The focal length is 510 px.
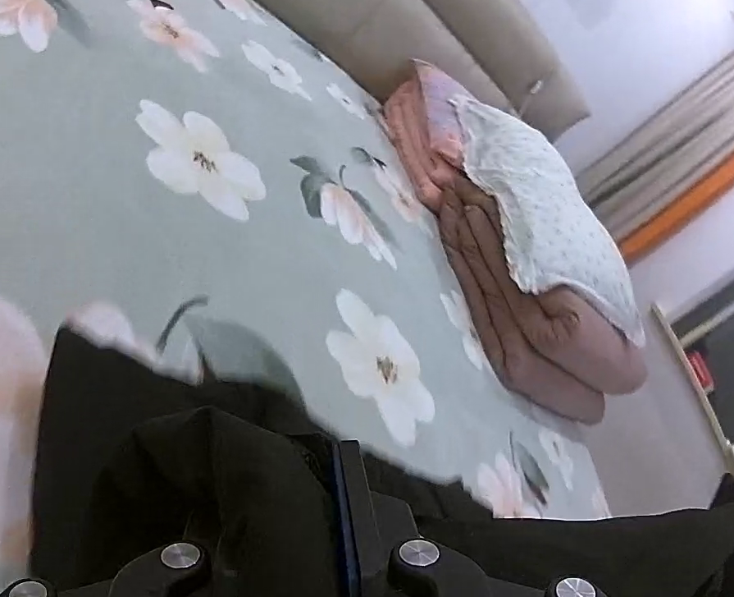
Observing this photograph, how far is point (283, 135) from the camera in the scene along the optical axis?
813 millimetres

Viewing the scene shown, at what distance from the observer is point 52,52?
1.454 feet

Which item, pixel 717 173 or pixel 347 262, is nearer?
pixel 347 262

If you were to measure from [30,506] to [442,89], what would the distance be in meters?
1.44

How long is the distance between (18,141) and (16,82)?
93 millimetres

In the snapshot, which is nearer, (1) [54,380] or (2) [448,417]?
(1) [54,380]

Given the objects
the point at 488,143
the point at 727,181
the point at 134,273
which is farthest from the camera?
the point at 727,181

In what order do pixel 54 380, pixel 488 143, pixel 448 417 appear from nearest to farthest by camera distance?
1. pixel 54 380
2. pixel 448 417
3. pixel 488 143

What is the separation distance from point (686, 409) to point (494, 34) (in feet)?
5.13

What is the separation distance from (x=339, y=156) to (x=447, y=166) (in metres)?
0.39

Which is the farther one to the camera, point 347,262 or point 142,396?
point 347,262

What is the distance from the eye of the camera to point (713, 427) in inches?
62.96

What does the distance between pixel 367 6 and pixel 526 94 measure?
0.72m

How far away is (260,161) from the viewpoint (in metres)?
0.69

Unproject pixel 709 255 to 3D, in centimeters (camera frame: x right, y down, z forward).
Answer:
(151.1, -20.0, 185.4)

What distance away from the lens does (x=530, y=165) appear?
1191mm

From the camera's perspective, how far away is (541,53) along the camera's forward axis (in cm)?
165.5

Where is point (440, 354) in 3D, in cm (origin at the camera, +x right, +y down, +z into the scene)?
(11.7, 8.7, 79.7)

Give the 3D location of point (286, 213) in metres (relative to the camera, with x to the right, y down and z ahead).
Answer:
(-0.104, -0.111, 0.653)

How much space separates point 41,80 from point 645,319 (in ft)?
7.24

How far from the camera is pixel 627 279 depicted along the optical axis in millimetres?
1089

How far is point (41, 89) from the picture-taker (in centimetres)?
39.9

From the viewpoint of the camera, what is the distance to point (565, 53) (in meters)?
1.83
